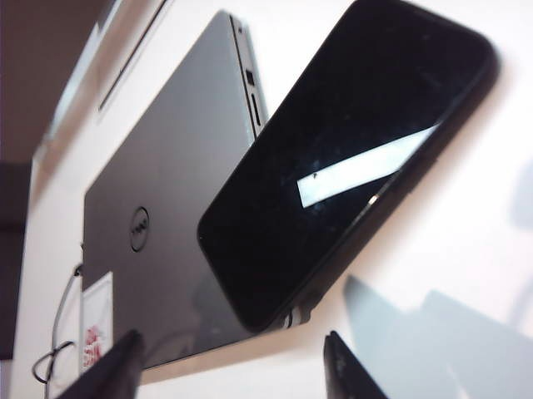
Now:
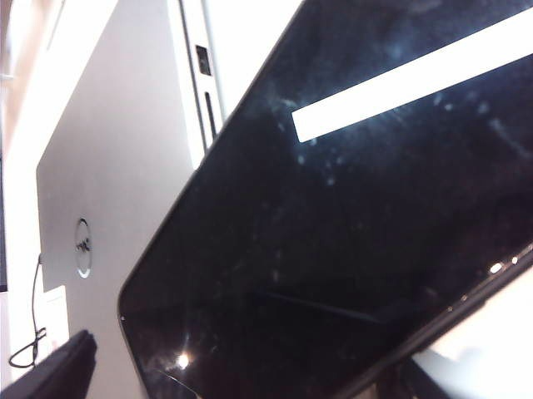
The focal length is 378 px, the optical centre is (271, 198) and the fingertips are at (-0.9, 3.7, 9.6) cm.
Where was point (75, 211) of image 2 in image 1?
[133, 205]
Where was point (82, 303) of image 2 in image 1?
[133, 275]
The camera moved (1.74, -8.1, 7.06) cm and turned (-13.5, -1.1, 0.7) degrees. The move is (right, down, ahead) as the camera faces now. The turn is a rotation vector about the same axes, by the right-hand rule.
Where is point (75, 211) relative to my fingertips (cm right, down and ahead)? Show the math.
Same point in image 1: (133, 205)
Lens distortion: small
With the camera's turn undone = (133, 205) rotated by (13.5, 1.1, -0.7) degrees = (138, 117)
Parallax in y = 117 - 211 = -94 px
Pixels from centre = 117 - 198 = -81 px
Depth = (focal length × move down - pixels from centre × move ahead) / parallax = (378 × (-8.1) - (-81) × 7.06) / (-94) = (-3061.8 - (-571.86)) / (-94) = -2489.94 / (-94) = 26.5 cm
Right of the camera = (x - centre x) × depth / focal length = (75 - 271) × 26.5 / 378 = -13.7 cm
Down from the camera = (y - centre y) × depth / focal length = (211 - 198) × 26.5 / 378 = 0.9 cm
Offset = (right, down, depth) - fingertips = (-13.7, 0.9, 26.5) - (-0.9, 3.7, 9.6) = (-12.8, -2.8, 16.9) cm
If I closed now, would that point be between the fingertips? no
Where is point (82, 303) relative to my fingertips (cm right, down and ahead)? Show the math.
Same point in image 1: (133, 275)
Lens distortion: small
With the camera's turn undone = (133, 275) rotated by (13.5, 1.1, -0.7) degrees = (144, 186)
Parallax in y = 186 - 303 = -117 px
Pixels from centre = 186 - 198 = -12 px
Depth = (focal length × move down - pixels from centre × move ahead) / parallax = (378 × (-8.1) - (-12) × 7.06) / (-117) = (-3061.8 - (-84.72)) / (-117) = -2977.08 / (-117) = 25.4 cm
Right of the camera ≈ -12.6 cm
Down from the camera ≈ 7.1 cm
Offset = (right, down, depth) - fingertips = (-12.6, 7.1, 25.4) - (-0.9, 3.7, 9.6) = (-11.7, 3.4, 15.8) cm
If I closed now, would that point be between the fingertips? no
